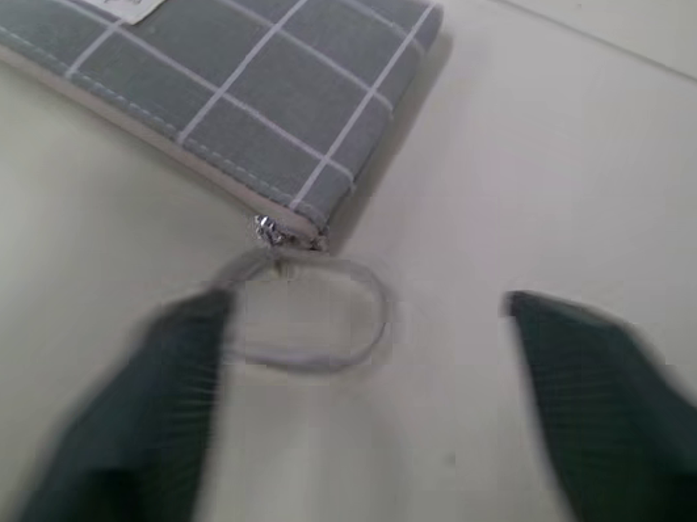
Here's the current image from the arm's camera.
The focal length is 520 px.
- nearer item, the point at (x=408, y=457) vs the point at (x=9, y=12): the point at (x=408, y=457)
- farther one between the point at (x=444, y=20) and the point at (x=84, y=25): the point at (x=444, y=20)
- the point at (x=168, y=382)/the point at (x=257, y=248) closer to camera: the point at (x=168, y=382)
